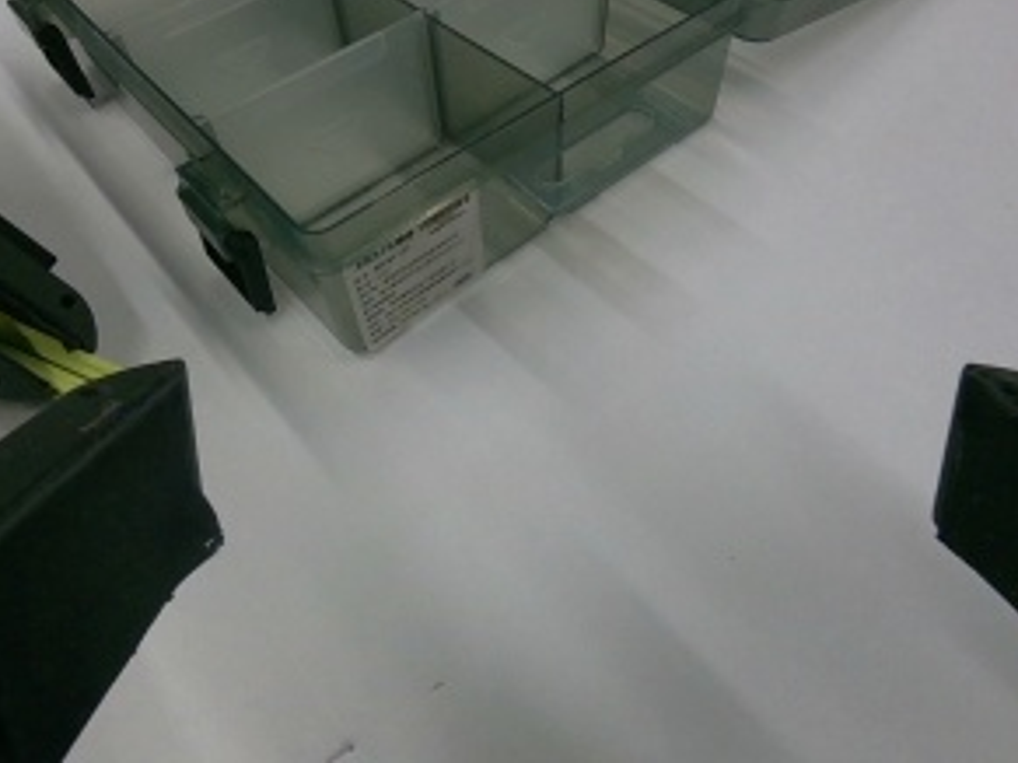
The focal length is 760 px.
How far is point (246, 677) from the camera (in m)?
0.14
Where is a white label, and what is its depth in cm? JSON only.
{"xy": [414, 271], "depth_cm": 16.8}
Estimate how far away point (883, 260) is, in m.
0.18
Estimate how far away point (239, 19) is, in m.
0.21
